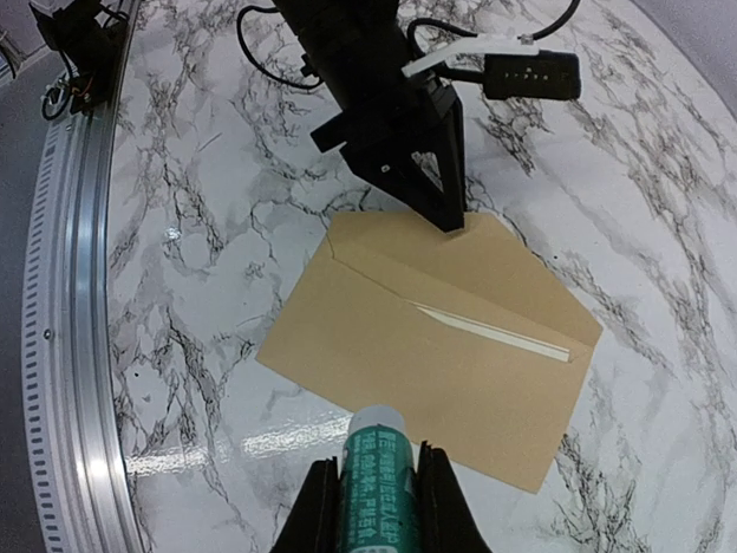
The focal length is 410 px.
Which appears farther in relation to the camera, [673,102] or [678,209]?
[673,102]

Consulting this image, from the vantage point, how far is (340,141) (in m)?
0.21

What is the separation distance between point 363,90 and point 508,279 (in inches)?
6.58

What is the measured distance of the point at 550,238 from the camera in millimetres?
295

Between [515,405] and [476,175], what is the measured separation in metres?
0.18

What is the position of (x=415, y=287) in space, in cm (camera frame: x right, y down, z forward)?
(3.3, 0.8, 29.1)

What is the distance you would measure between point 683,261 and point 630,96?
7.40 inches

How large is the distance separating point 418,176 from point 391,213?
0.203ft

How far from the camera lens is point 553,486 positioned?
23.4cm

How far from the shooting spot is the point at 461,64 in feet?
1.20

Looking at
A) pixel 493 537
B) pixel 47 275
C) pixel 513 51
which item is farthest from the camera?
pixel 47 275

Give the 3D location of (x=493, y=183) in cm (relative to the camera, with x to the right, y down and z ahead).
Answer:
(10.1, -7.5, 31.6)

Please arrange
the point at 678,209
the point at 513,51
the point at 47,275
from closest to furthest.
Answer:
the point at 513,51, the point at 678,209, the point at 47,275

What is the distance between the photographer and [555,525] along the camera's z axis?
224 millimetres

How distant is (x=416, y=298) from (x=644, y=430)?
0.661ft

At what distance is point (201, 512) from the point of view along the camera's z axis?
247 mm

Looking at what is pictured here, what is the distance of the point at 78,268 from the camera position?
1.083 ft

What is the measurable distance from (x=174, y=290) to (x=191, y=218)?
0.07m

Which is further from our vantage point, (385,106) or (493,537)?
(493,537)

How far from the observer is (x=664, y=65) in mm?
356

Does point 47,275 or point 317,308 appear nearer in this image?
point 317,308

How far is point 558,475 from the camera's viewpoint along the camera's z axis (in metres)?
0.24

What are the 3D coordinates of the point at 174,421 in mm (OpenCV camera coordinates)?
(-146, 110, 272)
